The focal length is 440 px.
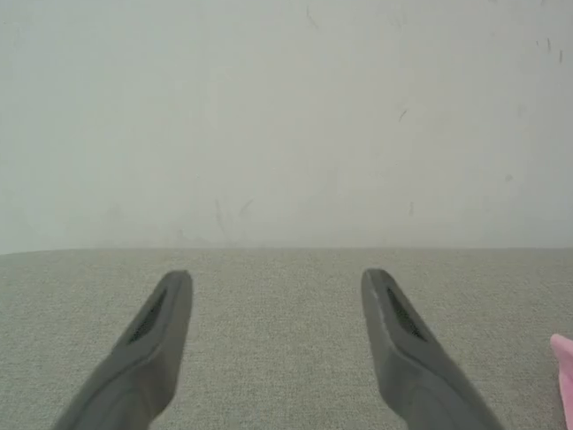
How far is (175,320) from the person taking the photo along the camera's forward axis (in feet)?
0.301

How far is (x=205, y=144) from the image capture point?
0.561 meters

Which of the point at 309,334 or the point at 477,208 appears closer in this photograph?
the point at 309,334

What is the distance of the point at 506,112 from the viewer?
1.769ft

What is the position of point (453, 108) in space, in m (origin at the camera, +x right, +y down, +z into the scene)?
(0.206, -0.131, 0.537)

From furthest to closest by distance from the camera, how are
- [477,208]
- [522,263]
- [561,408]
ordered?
1. [477,208]
2. [522,263]
3. [561,408]

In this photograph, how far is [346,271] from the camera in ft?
1.353

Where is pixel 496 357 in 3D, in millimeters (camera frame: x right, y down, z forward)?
(142, 97, 290)

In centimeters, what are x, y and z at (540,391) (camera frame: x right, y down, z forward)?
(15.7, 11.0, 26.4)

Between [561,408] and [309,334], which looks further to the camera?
[309,334]

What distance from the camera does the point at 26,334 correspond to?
334 millimetres

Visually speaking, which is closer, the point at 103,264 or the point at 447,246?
the point at 103,264

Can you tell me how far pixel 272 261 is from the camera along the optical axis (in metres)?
0.438

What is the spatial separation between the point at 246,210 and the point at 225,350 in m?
0.312

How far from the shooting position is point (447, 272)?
0.408 meters

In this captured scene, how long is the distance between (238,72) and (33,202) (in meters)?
0.334

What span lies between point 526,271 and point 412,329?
386 mm

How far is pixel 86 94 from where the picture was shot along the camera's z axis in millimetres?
532

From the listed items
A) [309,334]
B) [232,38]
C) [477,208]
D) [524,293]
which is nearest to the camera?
[309,334]

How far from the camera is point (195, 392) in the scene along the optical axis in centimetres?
27.0

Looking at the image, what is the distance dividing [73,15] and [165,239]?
298 millimetres

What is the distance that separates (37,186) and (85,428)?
60.7 centimetres

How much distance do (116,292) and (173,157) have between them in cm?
23.2
